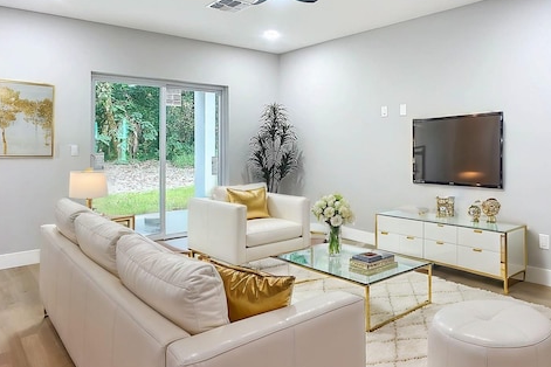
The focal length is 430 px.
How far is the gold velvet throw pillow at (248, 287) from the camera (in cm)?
164.1
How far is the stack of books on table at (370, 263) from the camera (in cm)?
309.4
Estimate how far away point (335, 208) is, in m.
3.449
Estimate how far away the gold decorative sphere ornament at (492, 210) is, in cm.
404.3
